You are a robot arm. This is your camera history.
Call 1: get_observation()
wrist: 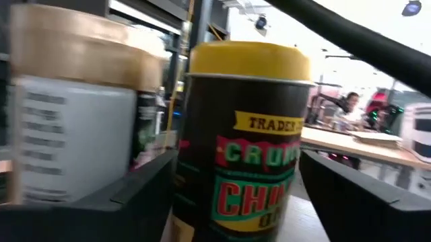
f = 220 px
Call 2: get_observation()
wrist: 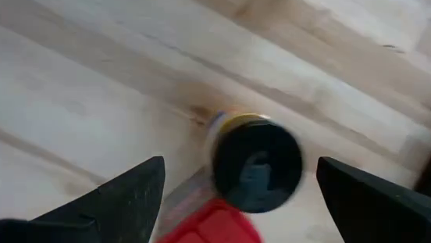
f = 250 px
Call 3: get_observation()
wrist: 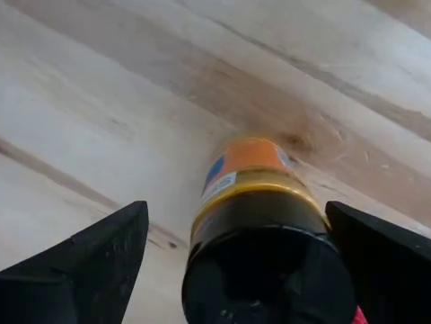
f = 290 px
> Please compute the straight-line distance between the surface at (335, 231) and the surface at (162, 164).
11.5 cm
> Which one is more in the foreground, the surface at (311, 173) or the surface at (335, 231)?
the surface at (335, 231)
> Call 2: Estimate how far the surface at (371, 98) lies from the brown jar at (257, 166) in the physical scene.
17.9 cm
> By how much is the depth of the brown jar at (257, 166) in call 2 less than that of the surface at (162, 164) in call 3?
6.7 cm
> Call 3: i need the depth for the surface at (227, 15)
15.8 cm
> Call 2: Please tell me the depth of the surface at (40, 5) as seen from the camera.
20.3 cm
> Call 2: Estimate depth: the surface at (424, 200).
6.5 cm
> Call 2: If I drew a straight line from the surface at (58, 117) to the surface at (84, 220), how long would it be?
19.1 cm
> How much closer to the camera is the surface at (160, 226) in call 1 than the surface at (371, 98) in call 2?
15.3 cm
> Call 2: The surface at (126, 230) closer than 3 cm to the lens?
no
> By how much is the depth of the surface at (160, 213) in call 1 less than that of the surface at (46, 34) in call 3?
8.3 cm
